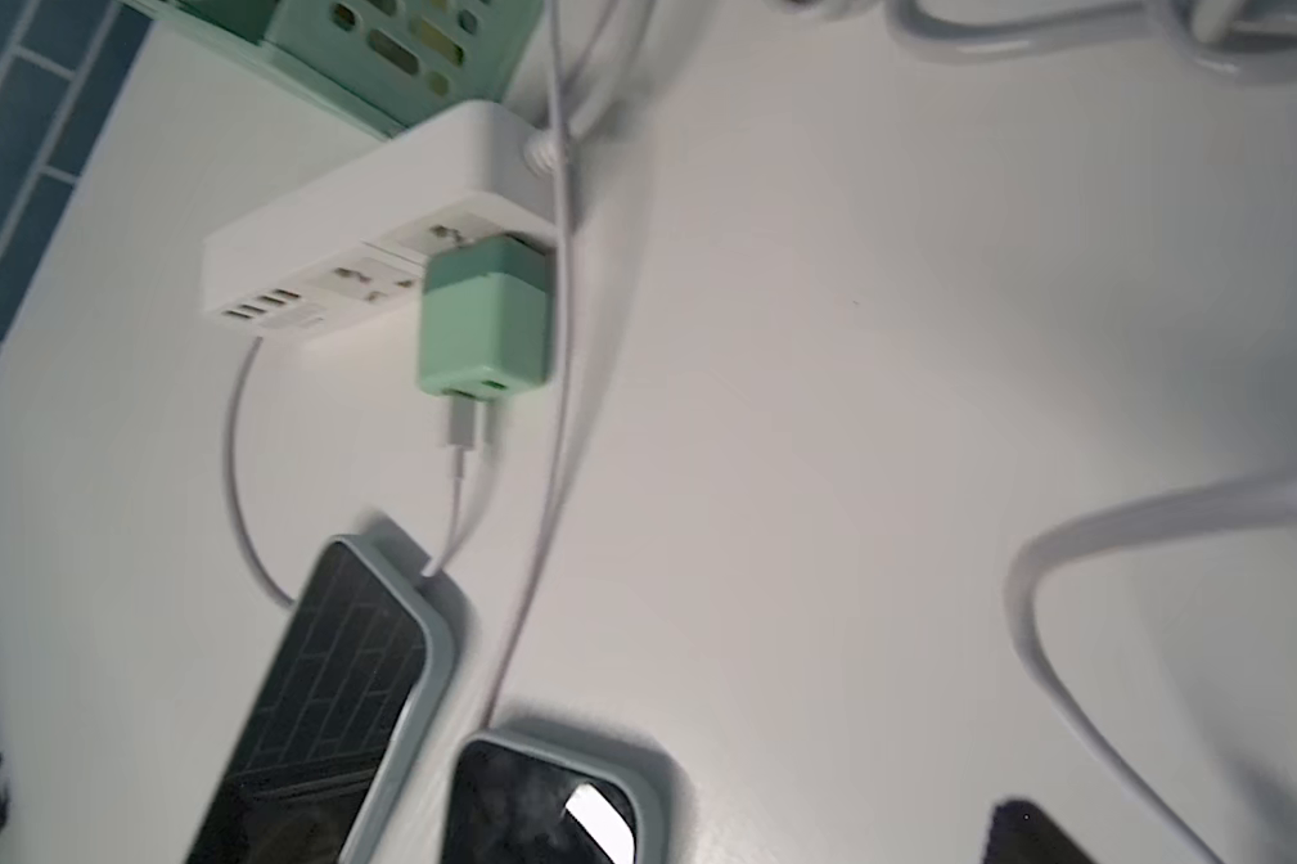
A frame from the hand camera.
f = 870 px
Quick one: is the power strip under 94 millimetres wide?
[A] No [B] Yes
B
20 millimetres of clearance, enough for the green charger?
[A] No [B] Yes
A
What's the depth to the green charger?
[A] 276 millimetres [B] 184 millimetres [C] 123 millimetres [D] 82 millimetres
A
